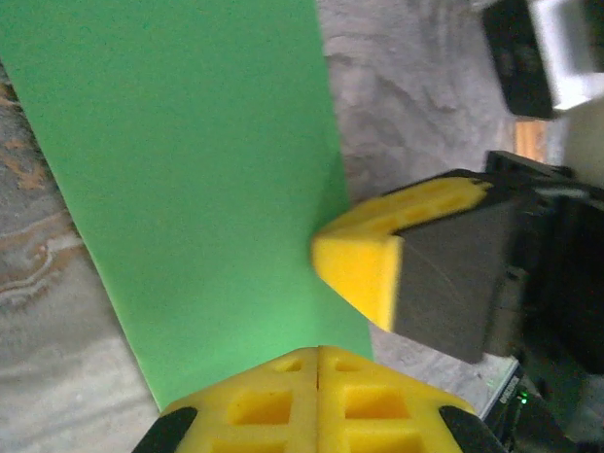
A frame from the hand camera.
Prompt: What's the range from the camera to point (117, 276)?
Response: Maybe 100 mm.

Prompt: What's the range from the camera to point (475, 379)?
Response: Maybe 315 mm.

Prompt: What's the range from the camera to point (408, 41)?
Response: Maybe 178 mm.

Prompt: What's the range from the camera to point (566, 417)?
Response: Maybe 110 mm.

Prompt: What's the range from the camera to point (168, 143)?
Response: Maybe 104 mm.

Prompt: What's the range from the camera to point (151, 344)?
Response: Maybe 109 mm.

